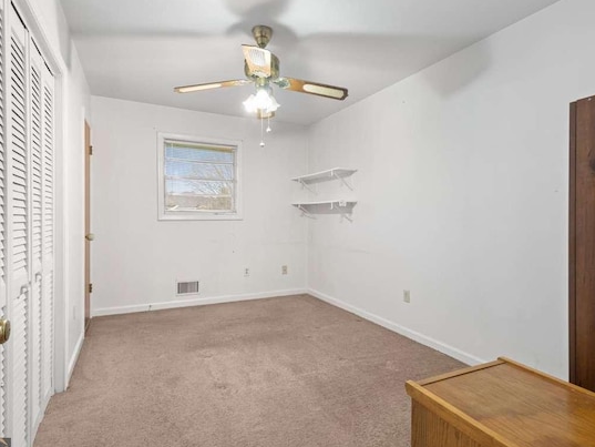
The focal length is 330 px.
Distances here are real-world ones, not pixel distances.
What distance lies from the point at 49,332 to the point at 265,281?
288 centimetres

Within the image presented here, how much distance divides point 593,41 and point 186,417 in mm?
3150

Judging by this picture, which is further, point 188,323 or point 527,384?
point 188,323

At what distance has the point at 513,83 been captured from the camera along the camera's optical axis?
232cm

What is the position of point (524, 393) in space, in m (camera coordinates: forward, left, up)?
(1.14, -0.77, -0.58)

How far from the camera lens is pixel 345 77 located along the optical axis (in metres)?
3.20

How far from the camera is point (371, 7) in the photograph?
84.7 inches

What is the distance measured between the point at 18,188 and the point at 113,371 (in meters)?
1.60

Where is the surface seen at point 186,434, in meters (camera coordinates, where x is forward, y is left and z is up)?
(1.75, 0.58, -1.11)

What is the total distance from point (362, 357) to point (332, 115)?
300 centimetres

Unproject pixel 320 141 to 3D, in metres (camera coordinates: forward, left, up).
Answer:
(4.66, -0.32, 1.14)

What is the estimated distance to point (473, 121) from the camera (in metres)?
2.59

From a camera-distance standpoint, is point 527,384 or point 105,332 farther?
point 105,332

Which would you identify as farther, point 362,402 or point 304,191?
point 304,191

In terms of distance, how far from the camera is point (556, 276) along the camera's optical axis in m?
2.07

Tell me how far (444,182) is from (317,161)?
7.20 ft

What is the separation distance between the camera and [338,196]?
424 centimetres

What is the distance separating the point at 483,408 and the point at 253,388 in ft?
5.14

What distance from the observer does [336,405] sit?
2028 millimetres

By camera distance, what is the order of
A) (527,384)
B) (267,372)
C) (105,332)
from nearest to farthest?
(527,384)
(267,372)
(105,332)

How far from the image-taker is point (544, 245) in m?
2.14

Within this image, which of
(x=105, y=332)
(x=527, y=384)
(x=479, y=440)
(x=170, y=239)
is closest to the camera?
(x=479, y=440)

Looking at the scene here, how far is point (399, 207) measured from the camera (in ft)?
10.8
